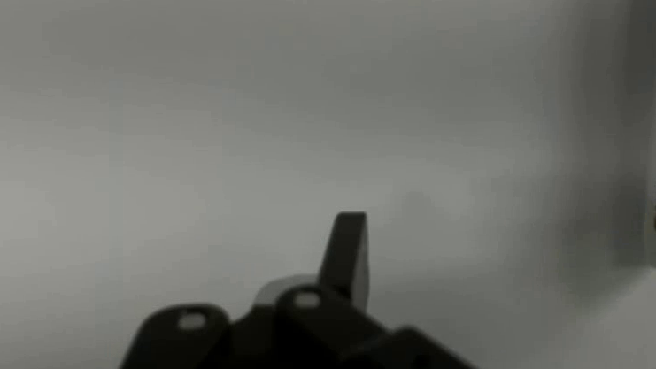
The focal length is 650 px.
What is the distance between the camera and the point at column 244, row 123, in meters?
0.201

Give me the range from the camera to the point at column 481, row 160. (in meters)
0.191

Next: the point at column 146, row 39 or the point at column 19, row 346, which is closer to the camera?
point at column 146, row 39

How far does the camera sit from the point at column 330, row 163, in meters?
0.200

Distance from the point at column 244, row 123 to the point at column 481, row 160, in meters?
0.072

